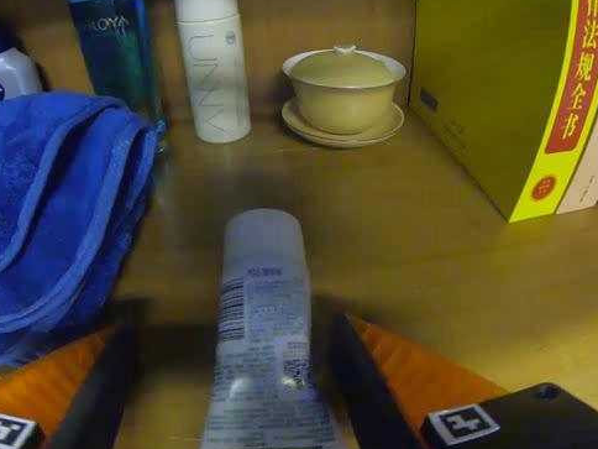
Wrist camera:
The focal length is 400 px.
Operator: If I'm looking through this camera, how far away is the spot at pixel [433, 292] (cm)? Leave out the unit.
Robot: 22.7
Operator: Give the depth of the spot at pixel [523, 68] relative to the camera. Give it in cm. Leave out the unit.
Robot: 18.7
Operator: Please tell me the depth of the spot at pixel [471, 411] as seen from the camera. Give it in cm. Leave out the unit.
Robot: 8.2
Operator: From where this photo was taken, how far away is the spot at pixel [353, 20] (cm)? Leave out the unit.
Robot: 30.3
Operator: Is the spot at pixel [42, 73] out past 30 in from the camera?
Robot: no
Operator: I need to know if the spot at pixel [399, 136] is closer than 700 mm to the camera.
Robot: yes
